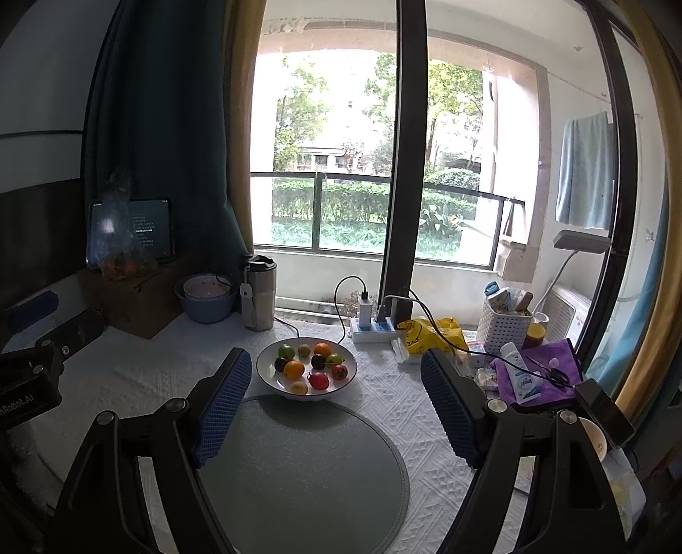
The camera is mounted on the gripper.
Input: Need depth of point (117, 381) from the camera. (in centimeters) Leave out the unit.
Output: 34.4
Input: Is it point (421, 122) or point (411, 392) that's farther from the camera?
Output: point (421, 122)
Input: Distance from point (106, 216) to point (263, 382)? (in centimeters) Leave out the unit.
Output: 53.4
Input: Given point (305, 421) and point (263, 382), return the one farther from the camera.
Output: point (263, 382)
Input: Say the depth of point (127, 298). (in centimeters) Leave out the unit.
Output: 44.6
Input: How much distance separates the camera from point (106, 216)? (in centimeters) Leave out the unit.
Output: 45.2
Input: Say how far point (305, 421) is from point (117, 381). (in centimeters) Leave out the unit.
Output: 35.9
